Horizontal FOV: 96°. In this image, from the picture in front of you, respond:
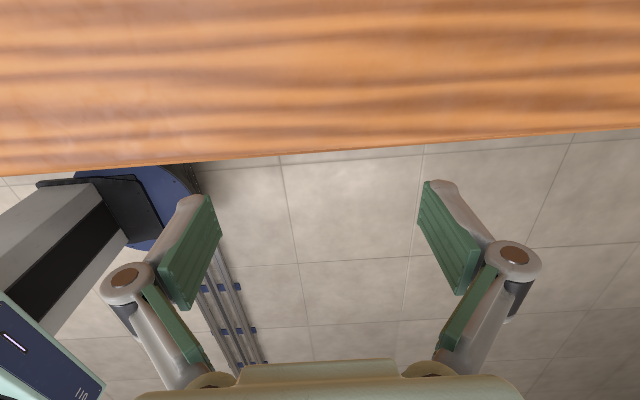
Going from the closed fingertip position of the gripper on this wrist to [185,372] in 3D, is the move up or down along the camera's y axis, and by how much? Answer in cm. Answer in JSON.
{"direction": "down", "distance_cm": 4.0}

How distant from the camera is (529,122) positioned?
33.0 cm

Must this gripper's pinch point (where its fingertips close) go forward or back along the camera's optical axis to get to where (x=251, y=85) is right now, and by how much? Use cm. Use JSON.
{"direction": "forward", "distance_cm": 16.7}

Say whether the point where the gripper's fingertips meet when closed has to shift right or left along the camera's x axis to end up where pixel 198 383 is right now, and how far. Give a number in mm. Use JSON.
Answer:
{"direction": "left", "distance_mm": 26}

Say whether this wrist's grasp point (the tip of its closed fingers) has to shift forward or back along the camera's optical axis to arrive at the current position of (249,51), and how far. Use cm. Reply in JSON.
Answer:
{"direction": "forward", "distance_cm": 14.8}

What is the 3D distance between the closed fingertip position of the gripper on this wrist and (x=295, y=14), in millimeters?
221

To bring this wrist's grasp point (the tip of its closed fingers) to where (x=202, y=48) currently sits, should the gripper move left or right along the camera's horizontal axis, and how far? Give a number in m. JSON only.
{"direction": "left", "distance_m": 0.115}

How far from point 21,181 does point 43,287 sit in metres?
0.796

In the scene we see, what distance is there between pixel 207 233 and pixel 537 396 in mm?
3599

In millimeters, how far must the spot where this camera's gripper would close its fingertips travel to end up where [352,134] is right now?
218

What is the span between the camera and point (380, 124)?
0.329 meters

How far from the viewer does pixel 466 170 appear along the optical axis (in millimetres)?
1245

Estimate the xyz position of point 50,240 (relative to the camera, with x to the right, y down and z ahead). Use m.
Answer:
(-0.752, 0.113, 0.801)

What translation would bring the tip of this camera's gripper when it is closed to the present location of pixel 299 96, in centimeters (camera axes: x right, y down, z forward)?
(-2.1, -11.5, 17.4)

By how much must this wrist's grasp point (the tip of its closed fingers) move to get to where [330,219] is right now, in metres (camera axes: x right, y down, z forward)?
(0.052, 0.090, 1.253)

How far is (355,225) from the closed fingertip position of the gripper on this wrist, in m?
1.294

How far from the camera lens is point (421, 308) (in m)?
1.804

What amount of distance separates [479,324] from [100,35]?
374mm

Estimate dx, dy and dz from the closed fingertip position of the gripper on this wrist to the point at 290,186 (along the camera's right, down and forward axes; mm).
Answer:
(-130, -64, 1144)

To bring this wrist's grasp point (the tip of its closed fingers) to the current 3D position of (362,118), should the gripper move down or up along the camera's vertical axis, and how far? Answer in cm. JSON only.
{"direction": "up", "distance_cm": 9.6}
